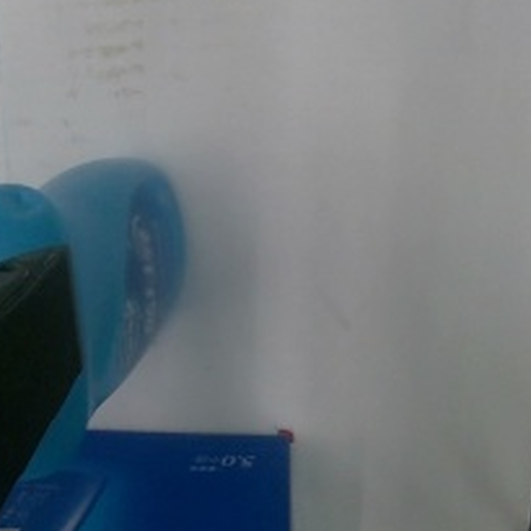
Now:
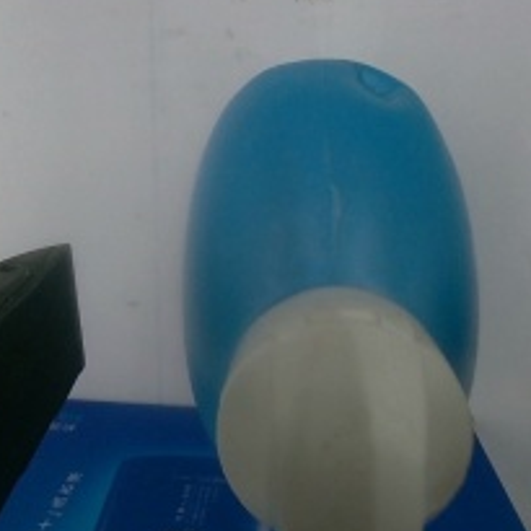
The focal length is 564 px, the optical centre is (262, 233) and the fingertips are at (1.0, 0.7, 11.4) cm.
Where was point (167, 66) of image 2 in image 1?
[17, 148]
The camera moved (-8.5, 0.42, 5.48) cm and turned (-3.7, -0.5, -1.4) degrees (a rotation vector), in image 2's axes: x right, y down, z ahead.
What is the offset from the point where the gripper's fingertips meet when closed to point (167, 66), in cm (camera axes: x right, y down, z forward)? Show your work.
Same point in image 1: (17, 148)
Lens distortion: small
Corrected for the turn = (17, 148) rotated by (3.7, 0.5, 1.4) degrees = (22, 105)
Disparity in x = 22 - 167 = -145 px
Pixels from centre = 22 - 262 = -240 px
Depth = (focal length * move right - pixels from centre * move ahead) / disparity = (564 * (-8.5) - (-240) * 5.48) / (-145) = (-4794 - (-1315.2)) / (-145) = -3478.8 / (-145) = 24.0 cm
Right of the camera = (x - centre x) * depth / focal length = (167 - 262) * 24.0 / 564 = -4.0 cm
Down from the camera = (y - centre y) * depth / focal length = (66 - 233) * 24.0 / 564 = -7.1 cm
Offset = (right, down, depth) - fingertips = (-4.0, -7.1, 24.0) - (1.0, 0.7, 11.4) = (-5.0, -7.8, 12.6) cm
Is that point where the fingertips would close? no
